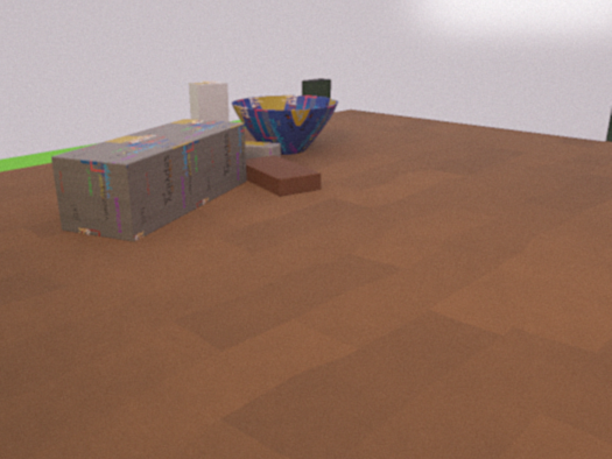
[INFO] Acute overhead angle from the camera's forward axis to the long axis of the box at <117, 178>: 22 degrees
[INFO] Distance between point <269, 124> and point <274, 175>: 17 centimeters
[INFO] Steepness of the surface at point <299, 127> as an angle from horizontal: 57 degrees
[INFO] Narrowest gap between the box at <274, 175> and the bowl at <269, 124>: 7 centimeters
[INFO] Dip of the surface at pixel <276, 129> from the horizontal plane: 56 degrees
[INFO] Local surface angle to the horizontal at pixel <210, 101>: 90 degrees
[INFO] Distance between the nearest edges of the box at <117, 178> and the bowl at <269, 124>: 11 centimeters
